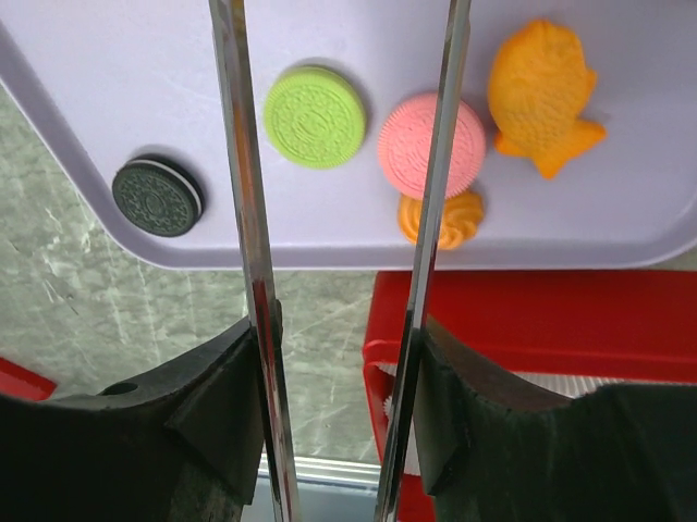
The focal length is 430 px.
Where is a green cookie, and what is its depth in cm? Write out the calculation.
Pixel: (315, 116)
Edge pixels: (276, 79), (353, 156)
Span in the image = sqrt((353 - 276)**2 + (156 - 79)**2) = 109 px
Actual span ~ 4.4 cm
Distance from the camera = focal length * actual span / span in the image = 430 * 4.4 / 109 = 17.4 cm
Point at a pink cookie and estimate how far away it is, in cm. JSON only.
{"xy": [408, 144], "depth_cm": 17.7}
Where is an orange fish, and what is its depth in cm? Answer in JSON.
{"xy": [541, 96], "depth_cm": 15.1}
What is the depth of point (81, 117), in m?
0.21
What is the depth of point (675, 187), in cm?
18.2
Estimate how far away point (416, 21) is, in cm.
15.5
